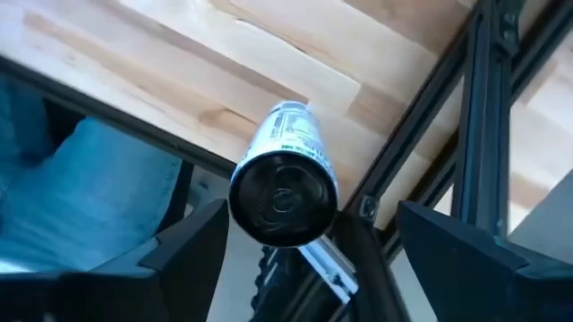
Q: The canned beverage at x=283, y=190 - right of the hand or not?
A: nope
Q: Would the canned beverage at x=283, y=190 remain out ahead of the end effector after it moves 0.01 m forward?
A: yep
